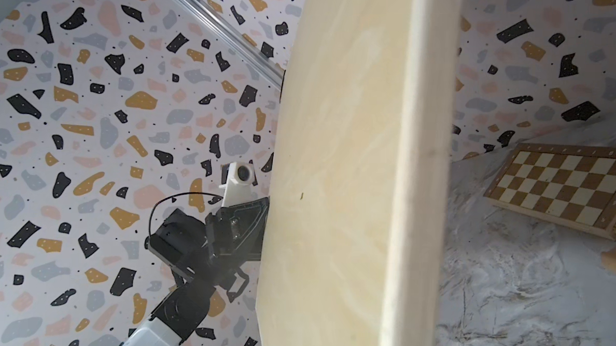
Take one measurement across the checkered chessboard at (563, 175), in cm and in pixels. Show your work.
Physical size ≈ 12.8 cm
Edges: (550, 221), (572, 146)
Apparent size = √((572 − 550)² + (221 − 146)²) = 78 px
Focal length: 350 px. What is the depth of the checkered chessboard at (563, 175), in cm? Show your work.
Distance from the camera = focal length × physical size ÷ apparent size = 350 × 12.8 ÷ 78 = 57.4 cm
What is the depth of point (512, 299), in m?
0.536
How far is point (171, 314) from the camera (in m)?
0.486
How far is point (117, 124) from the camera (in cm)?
77.0
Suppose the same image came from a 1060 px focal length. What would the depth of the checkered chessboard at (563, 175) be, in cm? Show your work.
Distance from the camera = focal length × physical size ÷ apparent size = 1060 × 12.8 ÷ 78 = 173.9 cm
